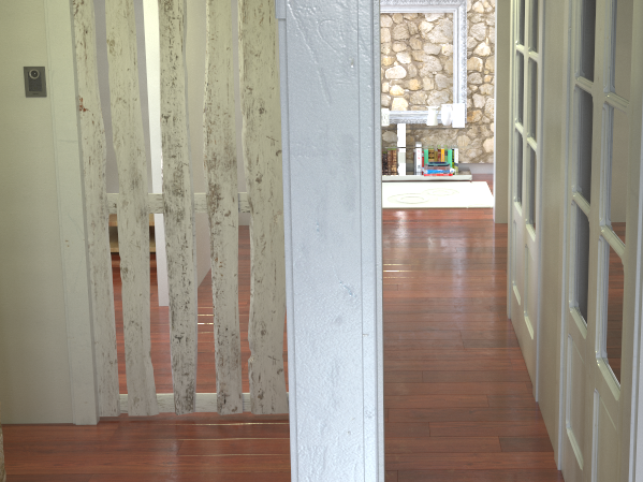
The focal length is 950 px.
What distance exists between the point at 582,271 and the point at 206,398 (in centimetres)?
186

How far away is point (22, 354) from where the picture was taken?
451cm

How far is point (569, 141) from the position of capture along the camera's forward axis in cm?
356

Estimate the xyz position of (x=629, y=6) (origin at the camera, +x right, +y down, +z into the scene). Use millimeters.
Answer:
(2446, -1852, 7248)

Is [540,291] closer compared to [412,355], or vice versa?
[540,291]

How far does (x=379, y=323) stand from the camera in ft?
4.47

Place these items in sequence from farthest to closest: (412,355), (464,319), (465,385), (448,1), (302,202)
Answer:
1. (448,1)
2. (464,319)
3. (412,355)
4. (465,385)
5. (302,202)

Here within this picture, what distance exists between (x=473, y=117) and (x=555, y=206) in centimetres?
583

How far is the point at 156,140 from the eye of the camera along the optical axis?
5818mm

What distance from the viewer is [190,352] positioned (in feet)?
14.7

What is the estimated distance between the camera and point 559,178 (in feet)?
12.4

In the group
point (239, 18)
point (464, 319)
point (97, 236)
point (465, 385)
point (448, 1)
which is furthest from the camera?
point (448, 1)

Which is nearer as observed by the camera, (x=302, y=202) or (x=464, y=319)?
(x=302, y=202)

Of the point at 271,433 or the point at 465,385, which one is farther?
the point at 465,385

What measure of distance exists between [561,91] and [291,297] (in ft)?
8.62

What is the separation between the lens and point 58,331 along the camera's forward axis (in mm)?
4465

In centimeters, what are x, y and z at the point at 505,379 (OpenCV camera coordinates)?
(93, 70, 483)

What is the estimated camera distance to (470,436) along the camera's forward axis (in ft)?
14.0

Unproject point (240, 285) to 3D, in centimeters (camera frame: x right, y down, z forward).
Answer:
(-53, 29, 645)

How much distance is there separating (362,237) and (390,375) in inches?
146

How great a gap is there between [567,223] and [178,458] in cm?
191

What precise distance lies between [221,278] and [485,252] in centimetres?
310

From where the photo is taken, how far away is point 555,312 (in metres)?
3.98
